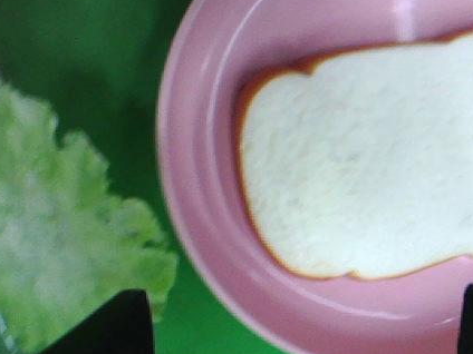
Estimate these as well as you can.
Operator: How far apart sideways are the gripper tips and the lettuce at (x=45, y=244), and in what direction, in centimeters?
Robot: left 8.3
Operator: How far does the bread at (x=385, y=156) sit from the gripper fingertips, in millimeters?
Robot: 118
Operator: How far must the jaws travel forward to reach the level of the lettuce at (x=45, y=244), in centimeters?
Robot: 6.0
